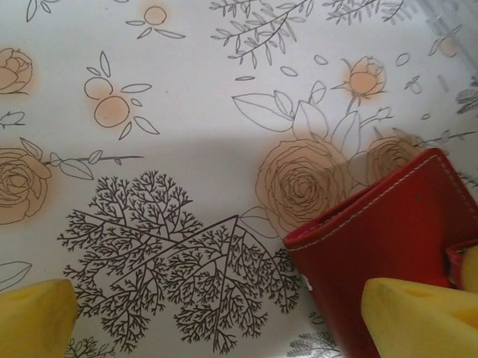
the red card holder @ <393, 230> along-axis offset from the fingertips: 2 cm
the red card holder @ <393, 230> in-plane end effector correction: right: 6 cm, up: 1 cm
